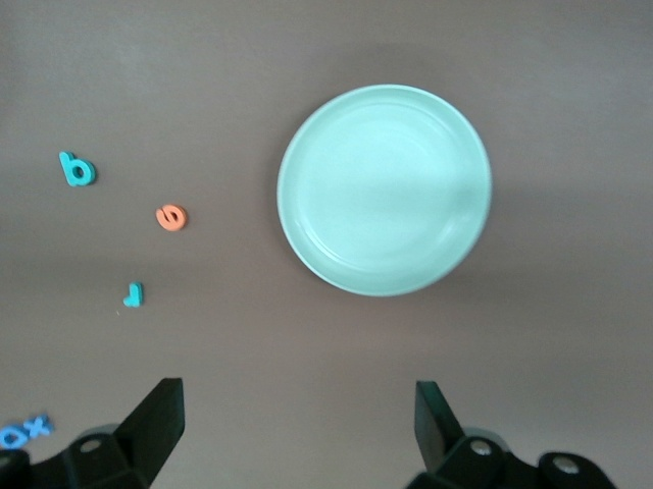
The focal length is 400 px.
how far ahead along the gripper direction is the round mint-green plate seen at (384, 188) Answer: ~23.5 cm
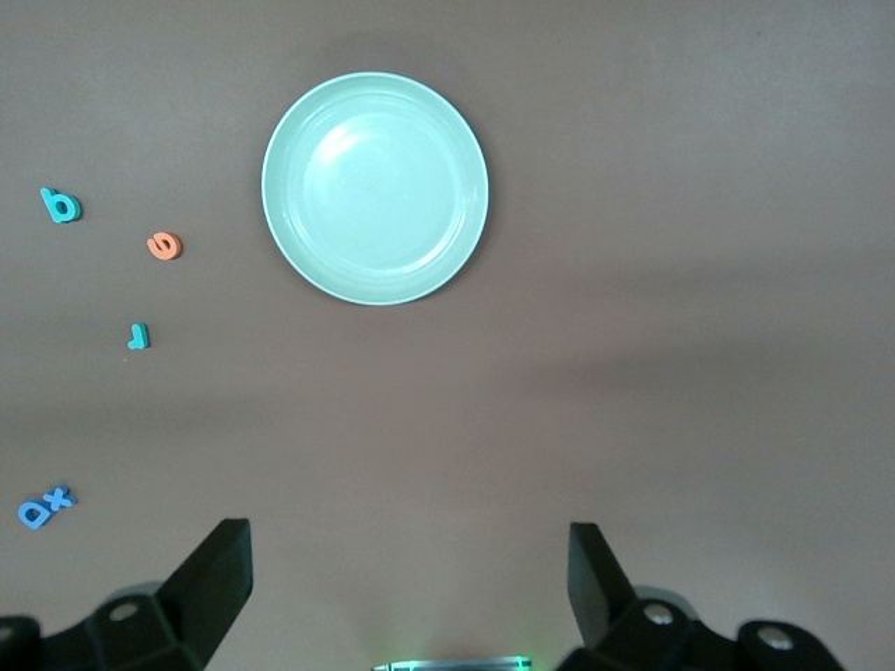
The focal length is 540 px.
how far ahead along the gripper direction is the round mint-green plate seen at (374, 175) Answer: ~34.8 cm
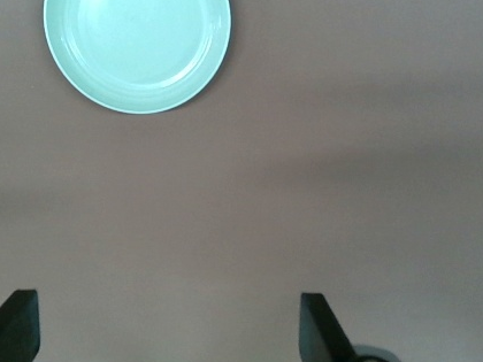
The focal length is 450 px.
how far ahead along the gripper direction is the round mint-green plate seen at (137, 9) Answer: ~34.7 cm
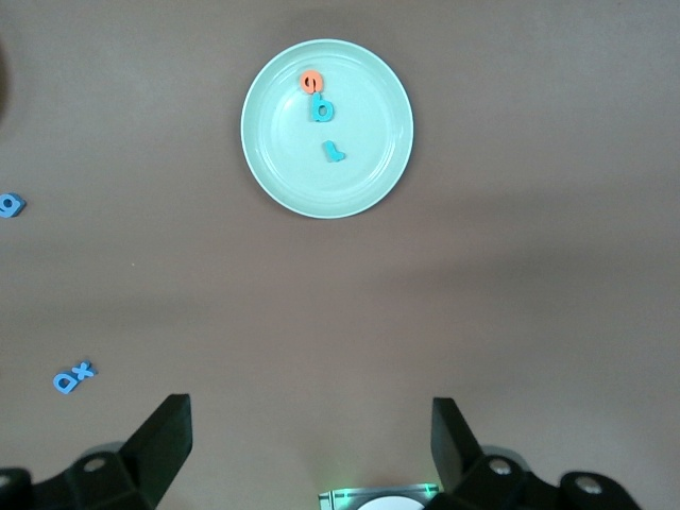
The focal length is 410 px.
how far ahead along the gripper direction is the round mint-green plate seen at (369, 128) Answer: ~34.9 cm
